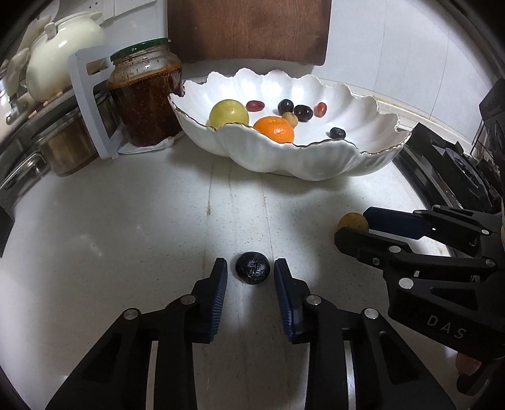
(1) Looking at the small dark wrinkled fruit, how wide is it, in cm? Round it.
Solution: approximately 2 centimeters
